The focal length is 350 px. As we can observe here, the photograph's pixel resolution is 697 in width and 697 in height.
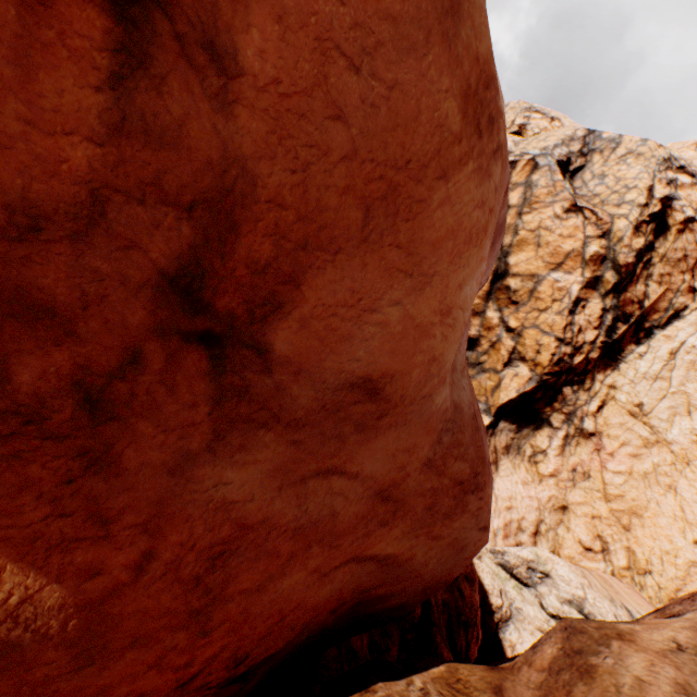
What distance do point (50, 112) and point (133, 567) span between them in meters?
2.36

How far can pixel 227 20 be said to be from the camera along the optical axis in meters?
1.44

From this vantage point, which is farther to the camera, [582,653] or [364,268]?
[582,653]

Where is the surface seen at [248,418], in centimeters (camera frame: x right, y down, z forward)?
(-68, 48, 239)

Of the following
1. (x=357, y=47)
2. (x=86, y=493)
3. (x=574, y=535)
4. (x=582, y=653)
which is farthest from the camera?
(x=574, y=535)

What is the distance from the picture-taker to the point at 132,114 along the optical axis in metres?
1.46

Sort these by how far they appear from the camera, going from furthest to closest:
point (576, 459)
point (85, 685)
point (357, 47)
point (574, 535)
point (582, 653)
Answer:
point (576, 459) > point (574, 535) > point (582, 653) > point (85, 685) > point (357, 47)

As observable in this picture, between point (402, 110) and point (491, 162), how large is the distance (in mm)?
1184

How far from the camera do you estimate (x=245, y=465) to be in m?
2.43

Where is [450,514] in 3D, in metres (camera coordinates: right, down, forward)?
(1.37, 2.23, 4.68)

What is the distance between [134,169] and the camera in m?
1.55

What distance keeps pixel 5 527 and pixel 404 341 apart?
2610mm

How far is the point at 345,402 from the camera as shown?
9.64ft

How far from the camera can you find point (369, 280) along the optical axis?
245 cm

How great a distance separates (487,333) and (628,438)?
9.52 metres

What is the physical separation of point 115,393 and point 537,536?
22095 mm

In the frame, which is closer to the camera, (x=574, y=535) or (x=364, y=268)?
(x=364, y=268)

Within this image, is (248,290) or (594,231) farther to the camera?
(594,231)

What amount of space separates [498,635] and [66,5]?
69.0ft

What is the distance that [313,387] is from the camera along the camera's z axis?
2703 mm

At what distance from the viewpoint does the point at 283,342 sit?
2.41 meters

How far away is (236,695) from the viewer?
3539 mm

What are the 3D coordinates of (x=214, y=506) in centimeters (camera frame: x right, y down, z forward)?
(-90, 106, 233)
